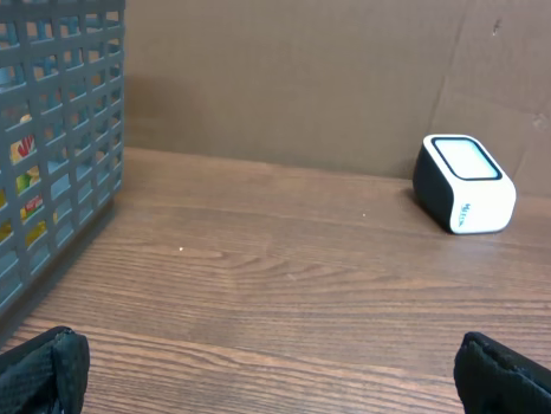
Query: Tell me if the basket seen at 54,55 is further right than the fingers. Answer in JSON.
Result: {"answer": false}
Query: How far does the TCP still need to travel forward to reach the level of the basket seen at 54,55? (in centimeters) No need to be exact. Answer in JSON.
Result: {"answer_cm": 21}
